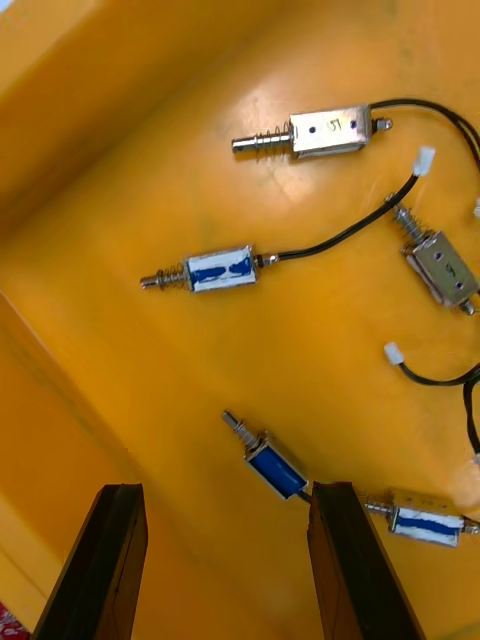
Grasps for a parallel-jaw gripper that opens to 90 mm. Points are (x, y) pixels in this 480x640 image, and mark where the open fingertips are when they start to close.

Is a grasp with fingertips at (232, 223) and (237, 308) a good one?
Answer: Yes

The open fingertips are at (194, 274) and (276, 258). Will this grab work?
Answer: No

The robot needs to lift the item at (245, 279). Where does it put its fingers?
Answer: [[201, 226], [217, 311]]

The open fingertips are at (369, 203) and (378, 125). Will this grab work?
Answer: No

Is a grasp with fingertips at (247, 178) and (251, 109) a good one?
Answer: Yes

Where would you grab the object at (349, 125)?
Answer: [[306, 91], [311, 185]]

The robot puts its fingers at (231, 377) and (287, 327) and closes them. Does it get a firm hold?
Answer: No

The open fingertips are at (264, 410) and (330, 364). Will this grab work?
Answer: No

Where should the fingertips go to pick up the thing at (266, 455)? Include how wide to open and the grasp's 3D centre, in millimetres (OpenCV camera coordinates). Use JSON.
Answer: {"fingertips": [[232, 468], [292, 424]], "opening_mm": 38, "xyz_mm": [15, 66, 190]}

